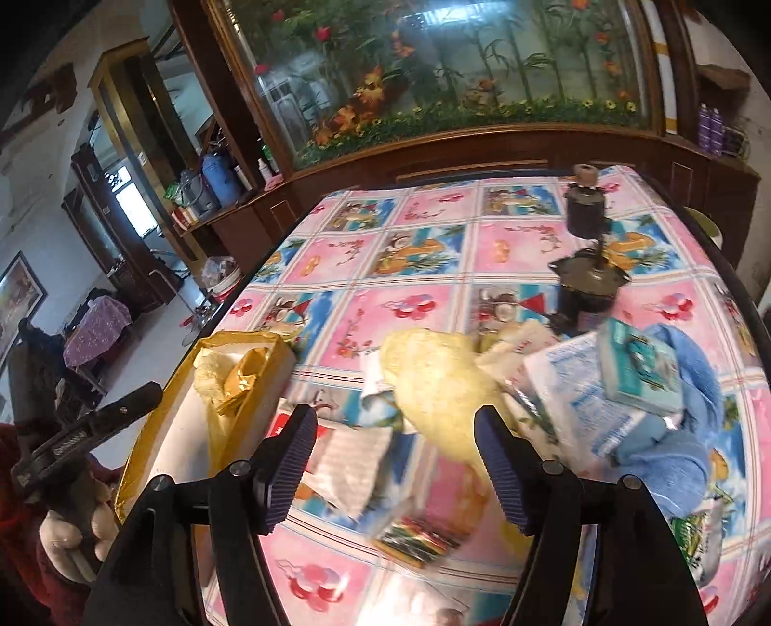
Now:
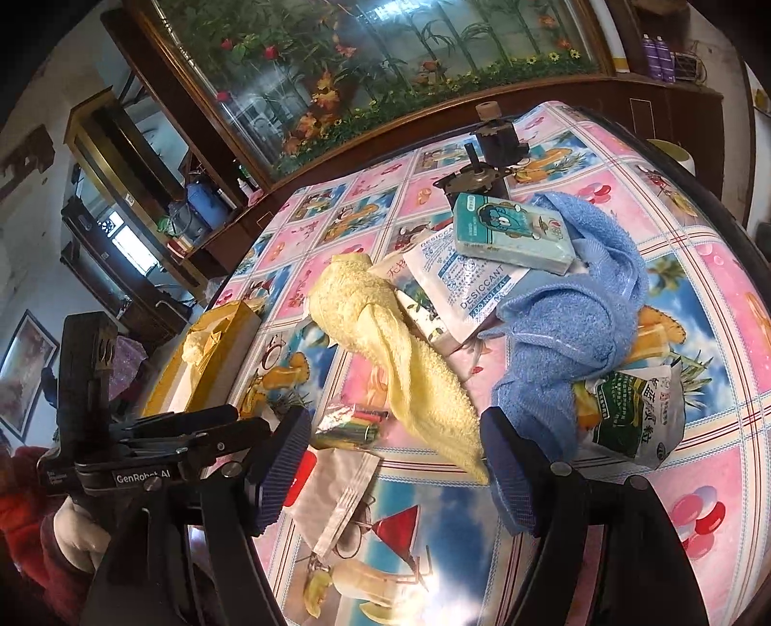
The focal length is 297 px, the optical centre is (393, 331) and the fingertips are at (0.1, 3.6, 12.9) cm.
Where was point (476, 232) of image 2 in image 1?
[631, 382]
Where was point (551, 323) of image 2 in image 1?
[669, 485]
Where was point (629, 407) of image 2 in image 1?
[689, 541]
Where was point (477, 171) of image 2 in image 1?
[596, 266]
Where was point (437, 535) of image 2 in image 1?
out of view
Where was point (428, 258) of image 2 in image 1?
[560, 379]
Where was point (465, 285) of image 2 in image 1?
[598, 425]
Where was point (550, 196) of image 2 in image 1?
[673, 334]
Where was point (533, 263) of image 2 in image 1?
[654, 410]
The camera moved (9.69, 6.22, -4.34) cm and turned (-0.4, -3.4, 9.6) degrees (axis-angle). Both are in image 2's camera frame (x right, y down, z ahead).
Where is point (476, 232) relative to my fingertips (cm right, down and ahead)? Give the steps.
Same point in image 1: (631, 382)
Lens distortion: too large to triangulate
Depth by eye ≈ 16.2 cm
Right of the camera ≈ 4.8 cm
Down from the camera ≈ -5.8 cm
From the fingertips = (right, down, depth) - fingertips = (4.8, -5.8, 16.2) - (0.1, 3.6, 12.9) = (4.7, -9.4, 3.3) cm
If I closed now, would that point be between the fingertips? no
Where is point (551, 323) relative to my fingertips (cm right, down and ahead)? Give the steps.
Same point in image 1: (669, 485)
Lens distortion: too large to triangulate
Depth by eye ≈ 12.8 cm
Right of the camera ≈ 7.6 cm
Down from the camera ≈ -0.4 cm
From the fingertips = (right, down, depth) - fingertips = (7.6, -0.4, 12.8) - (0.1, 3.6, 12.9) = (7.5, -4.0, -0.1) cm
If I closed now, would that point be between the fingertips? no
